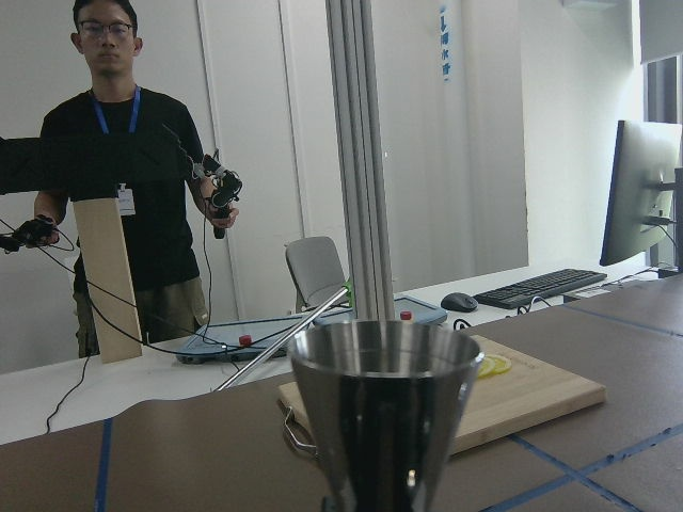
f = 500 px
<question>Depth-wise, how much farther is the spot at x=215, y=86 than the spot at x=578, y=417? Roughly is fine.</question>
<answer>~6 feet.</answer>
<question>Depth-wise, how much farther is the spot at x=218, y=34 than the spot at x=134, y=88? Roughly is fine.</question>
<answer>~3 feet.</answer>
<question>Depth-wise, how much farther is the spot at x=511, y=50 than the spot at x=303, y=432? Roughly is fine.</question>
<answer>~6 feet.</answer>
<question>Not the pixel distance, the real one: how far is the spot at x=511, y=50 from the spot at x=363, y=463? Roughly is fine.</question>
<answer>~8 feet.</answer>
